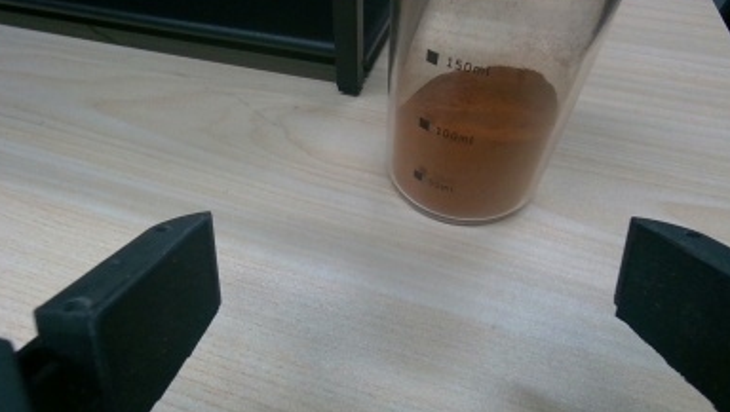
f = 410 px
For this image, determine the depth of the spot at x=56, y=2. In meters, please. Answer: 0.308 meters
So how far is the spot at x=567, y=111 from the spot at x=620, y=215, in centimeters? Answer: 7.8 centimeters
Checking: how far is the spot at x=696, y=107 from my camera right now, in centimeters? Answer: 26.5 centimeters
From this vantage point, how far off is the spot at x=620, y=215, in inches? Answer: 8.1 inches
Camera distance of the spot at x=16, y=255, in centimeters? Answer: 19.3 centimeters
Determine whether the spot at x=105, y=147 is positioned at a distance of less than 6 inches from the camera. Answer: no
